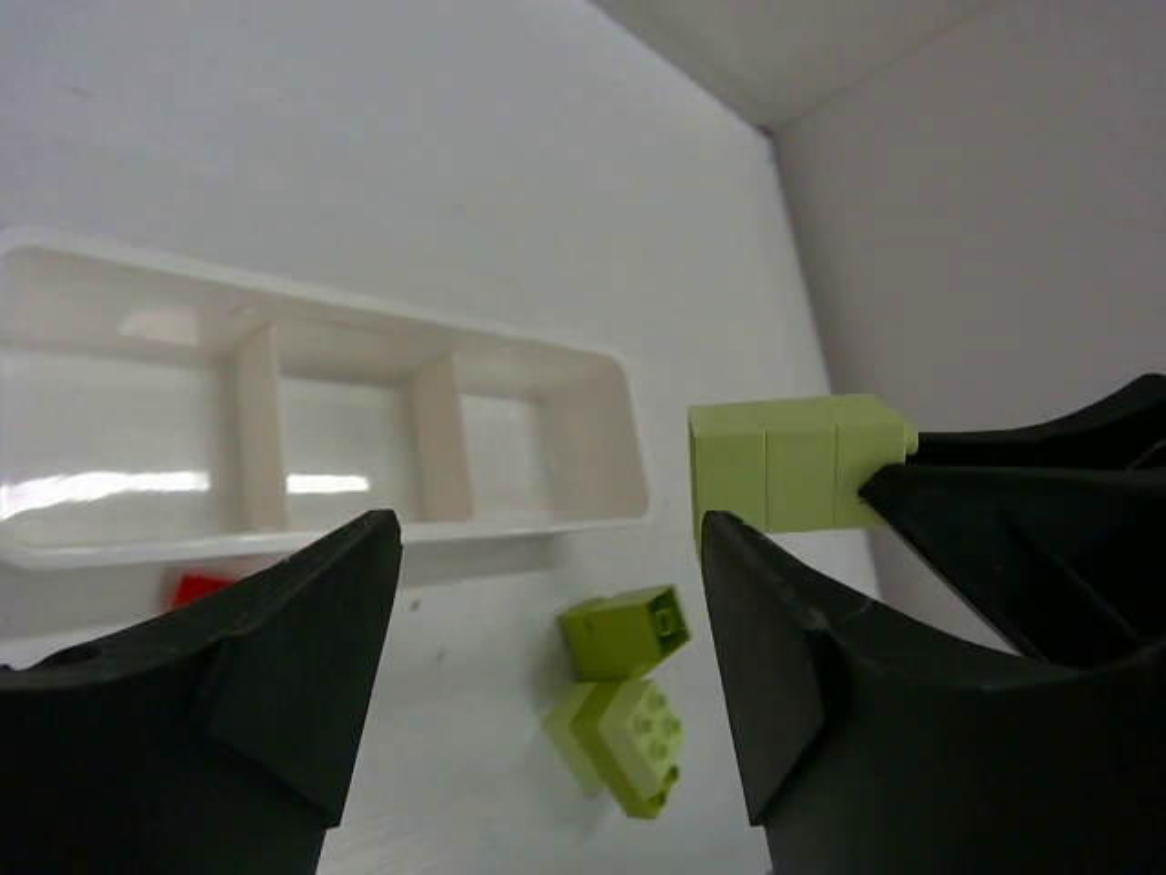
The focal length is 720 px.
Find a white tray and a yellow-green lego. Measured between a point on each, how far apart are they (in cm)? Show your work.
White tray: pixel (201, 411), depth ≈ 27.9 cm
Yellow-green lego: pixel (622, 637), depth ≈ 36.8 cm
Gap in the image plane ≈ 20.4 cm
Depth gap = 36.8 - 27.9 = 8.9 cm
Straight-line distance = sqrt(gap in the image plane^2 + depth gap^2) = sqrt(20.4^2 + 8.9^2) = 22.3 cm
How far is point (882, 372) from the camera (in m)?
0.789
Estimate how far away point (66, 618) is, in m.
0.233
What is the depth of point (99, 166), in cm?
27.7
